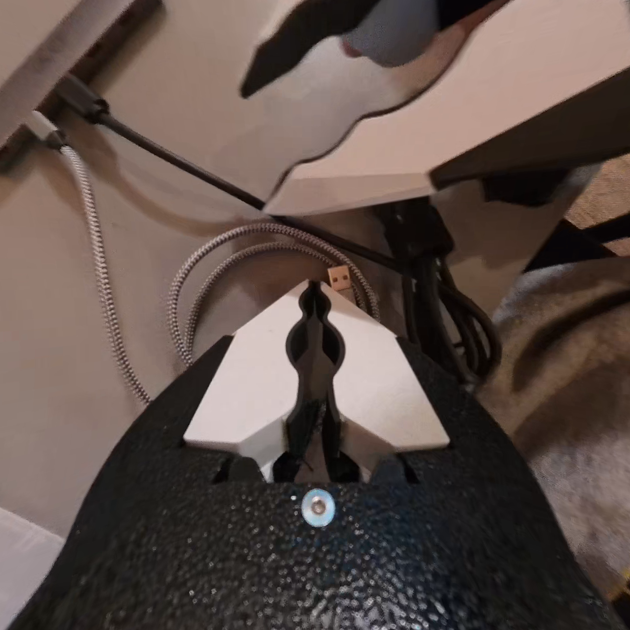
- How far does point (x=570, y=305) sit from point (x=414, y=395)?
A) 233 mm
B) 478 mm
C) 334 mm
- A) 233 mm
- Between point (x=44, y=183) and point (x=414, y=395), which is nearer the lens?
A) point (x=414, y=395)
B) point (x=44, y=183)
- A) point (x=414, y=395)
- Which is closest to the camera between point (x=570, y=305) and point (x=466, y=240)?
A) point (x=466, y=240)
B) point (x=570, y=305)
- A) point (x=466, y=240)
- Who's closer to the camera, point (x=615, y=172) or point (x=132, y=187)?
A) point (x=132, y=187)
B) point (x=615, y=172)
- A) point (x=132, y=187)
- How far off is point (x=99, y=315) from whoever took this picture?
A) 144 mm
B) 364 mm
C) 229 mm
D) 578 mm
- A) 144 mm
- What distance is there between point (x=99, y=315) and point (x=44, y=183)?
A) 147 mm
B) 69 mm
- B) 69 mm
